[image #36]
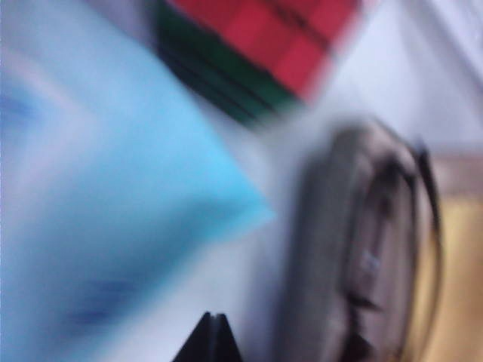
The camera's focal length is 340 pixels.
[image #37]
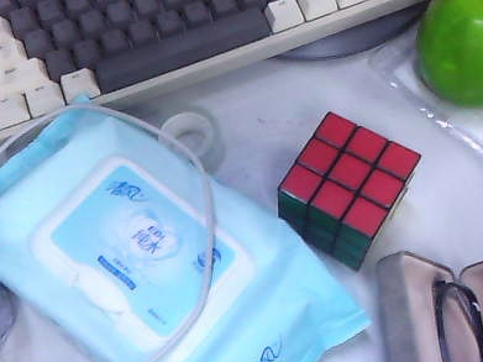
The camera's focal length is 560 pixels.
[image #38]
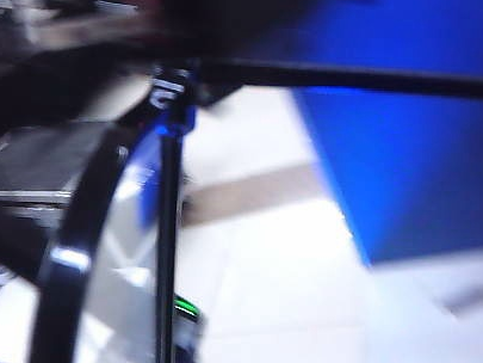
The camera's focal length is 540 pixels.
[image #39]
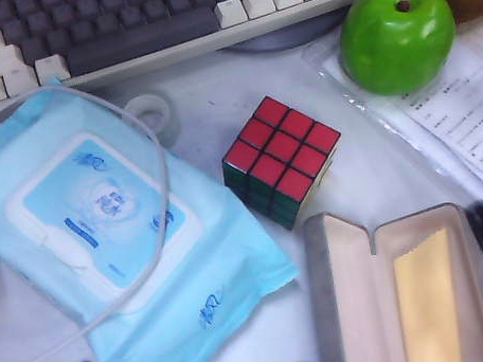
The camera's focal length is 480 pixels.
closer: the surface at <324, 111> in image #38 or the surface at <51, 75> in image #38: the surface at <51, 75> in image #38
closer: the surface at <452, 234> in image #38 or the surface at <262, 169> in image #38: the surface at <452, 234> in image #38
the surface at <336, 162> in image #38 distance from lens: 22.1 inches
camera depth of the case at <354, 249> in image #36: 5.2 inches
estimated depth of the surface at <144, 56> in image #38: 9.4 inches
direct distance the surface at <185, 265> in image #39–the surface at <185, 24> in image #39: 7.3 inches
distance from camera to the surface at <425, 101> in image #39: 14.7 inches
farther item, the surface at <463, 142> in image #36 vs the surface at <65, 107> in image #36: the surface at <463, 142> in image #36
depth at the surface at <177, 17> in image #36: 3.8 inches
